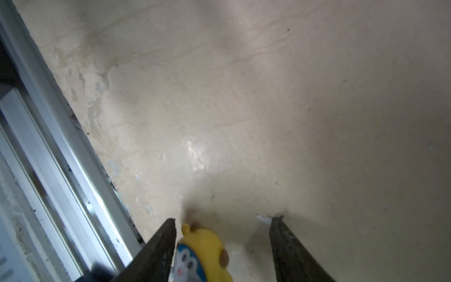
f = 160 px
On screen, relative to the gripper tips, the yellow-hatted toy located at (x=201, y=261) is lower.
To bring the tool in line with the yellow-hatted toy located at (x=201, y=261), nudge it left.
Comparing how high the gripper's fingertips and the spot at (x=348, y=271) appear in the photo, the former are higher.
